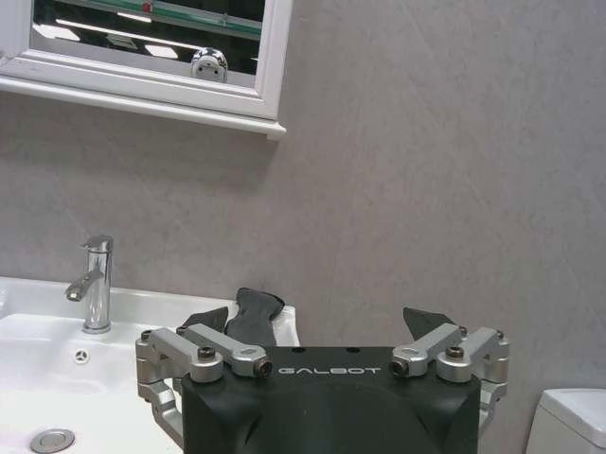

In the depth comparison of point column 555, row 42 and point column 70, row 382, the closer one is point column 70, row 382.
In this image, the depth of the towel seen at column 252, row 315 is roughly 75.6 centimetres.
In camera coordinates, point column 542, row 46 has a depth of 84.6 centimetres.
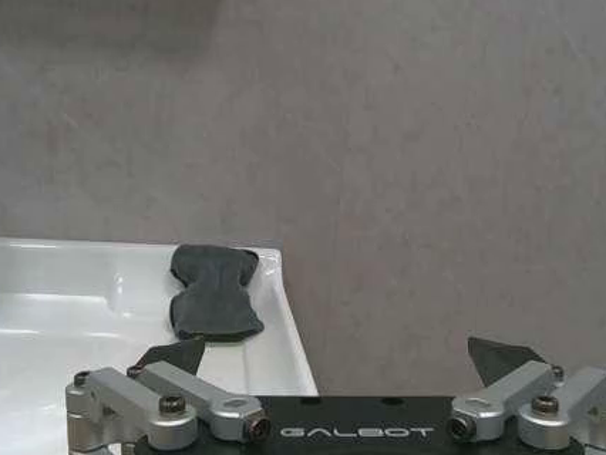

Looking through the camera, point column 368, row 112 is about 75.4 centimetres away.
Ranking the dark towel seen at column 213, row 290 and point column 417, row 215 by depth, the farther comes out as point column 417, row 215.
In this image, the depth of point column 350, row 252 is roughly 80.5 centimetres.
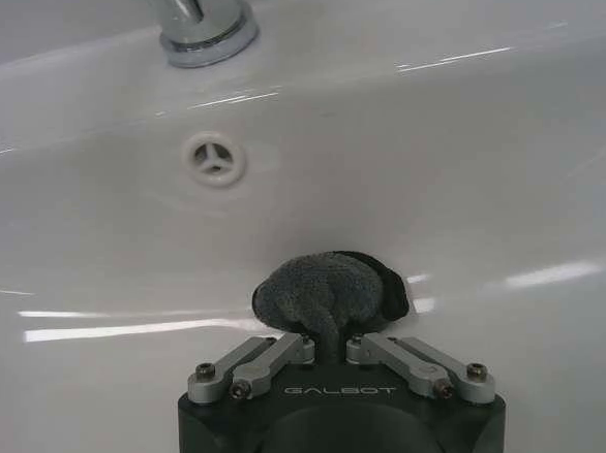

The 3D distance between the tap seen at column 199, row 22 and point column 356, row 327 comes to 15.8 centimetres.
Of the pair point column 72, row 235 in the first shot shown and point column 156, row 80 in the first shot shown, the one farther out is point column 72, row 235 in the first shot shown.
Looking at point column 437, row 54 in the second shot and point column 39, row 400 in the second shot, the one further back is point column 437, row 54 in the second shot.
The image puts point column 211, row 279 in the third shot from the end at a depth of 81.9 centimetres.
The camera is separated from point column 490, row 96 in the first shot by 84.6 centimetres.
